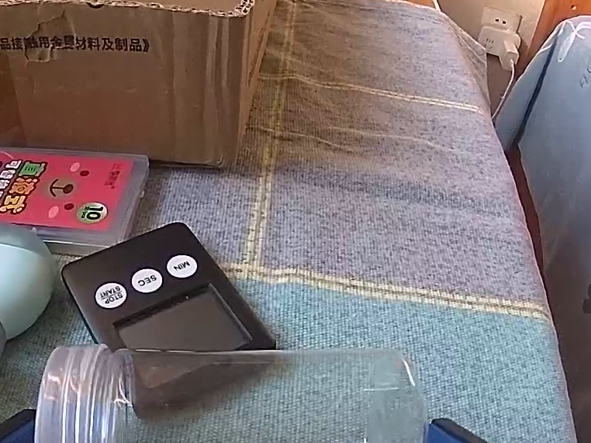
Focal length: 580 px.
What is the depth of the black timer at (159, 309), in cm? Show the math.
Actual size ≈ 5.1 cm
Edge pixels: (93, 336), (230, 281)
Size in pixels = √((230 − 93)² + (336 − 281)²) = 148 px
Depth = focal length × actual size ÷ size in pixels = 580 × 5.1 ÷ 148 = 20.0 cm
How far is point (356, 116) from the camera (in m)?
0.30
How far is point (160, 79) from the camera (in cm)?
21.8
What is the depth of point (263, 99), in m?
0.30
